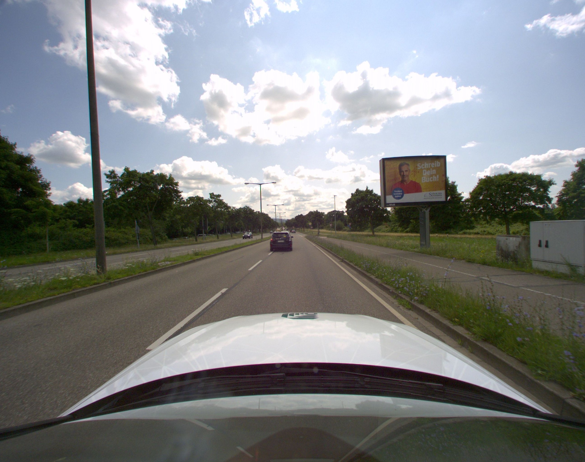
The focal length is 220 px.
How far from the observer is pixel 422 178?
12.7 metres

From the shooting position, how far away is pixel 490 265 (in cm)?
722

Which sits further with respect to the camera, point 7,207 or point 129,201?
point 129,201

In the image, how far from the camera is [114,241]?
29.9 metres

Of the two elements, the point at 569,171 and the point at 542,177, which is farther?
the point at 569,171

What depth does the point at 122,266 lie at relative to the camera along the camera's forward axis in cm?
824

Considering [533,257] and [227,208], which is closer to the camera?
[533,257]

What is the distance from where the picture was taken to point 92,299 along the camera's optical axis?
5.16 meters

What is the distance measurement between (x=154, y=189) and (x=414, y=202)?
28767mm

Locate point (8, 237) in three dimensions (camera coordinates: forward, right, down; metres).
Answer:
(19.06, -25.10, 0.68)

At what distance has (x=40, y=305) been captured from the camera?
4.53 meters

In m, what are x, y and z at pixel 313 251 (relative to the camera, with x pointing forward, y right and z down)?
(16.37, 1.28, 1.61)

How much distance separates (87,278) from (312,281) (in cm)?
628

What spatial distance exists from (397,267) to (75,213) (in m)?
51.5

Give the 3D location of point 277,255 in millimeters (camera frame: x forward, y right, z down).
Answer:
(14384, -1280, 1642)

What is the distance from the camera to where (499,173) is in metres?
35.4

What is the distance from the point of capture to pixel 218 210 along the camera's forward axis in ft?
181

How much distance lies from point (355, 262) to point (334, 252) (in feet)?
15.9

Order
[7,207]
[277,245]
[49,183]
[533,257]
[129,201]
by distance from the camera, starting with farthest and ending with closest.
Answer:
[129,201] → [49,183] → [7,207] → [277,245] → [533,257]

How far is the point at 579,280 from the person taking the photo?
492cm

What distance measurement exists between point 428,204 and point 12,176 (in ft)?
108

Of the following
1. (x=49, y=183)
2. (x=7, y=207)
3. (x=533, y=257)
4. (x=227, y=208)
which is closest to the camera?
(x=533, y=257)

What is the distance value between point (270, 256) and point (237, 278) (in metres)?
6.24
